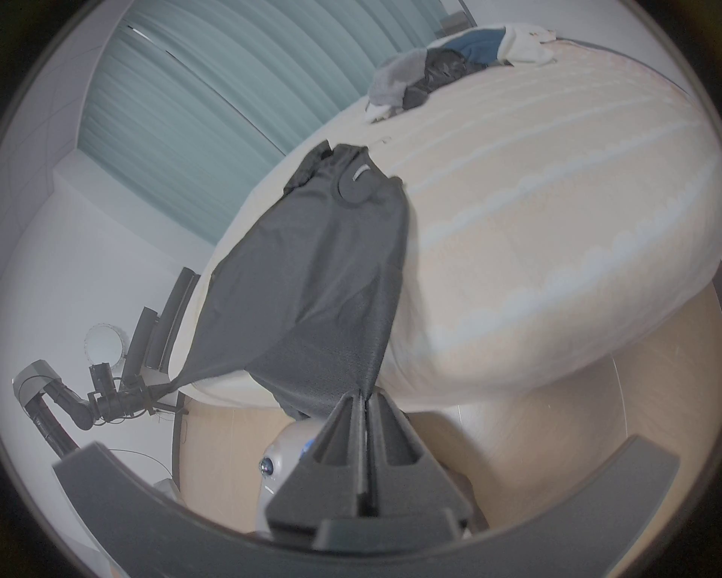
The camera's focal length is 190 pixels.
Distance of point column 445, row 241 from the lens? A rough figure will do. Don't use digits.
Five inches
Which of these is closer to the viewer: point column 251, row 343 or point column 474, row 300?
Point column 474, row 300
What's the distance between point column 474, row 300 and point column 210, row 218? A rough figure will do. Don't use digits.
One hundred five inches
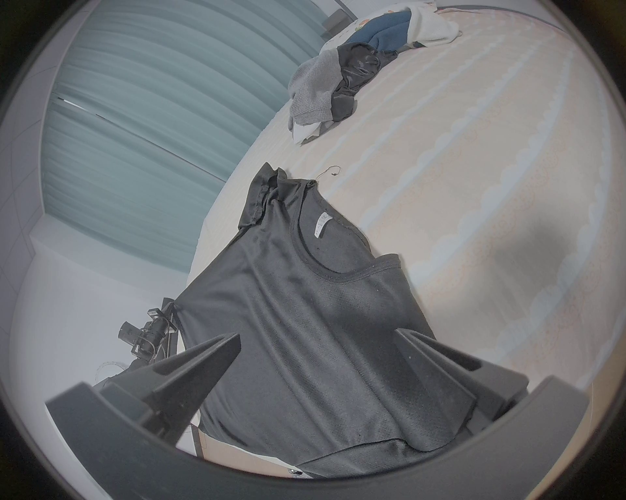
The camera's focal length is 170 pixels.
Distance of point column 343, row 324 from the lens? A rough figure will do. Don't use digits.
Five inches
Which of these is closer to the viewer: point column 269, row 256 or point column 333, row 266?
Point column 333, row 266
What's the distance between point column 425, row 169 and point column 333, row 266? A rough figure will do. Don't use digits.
Five inches
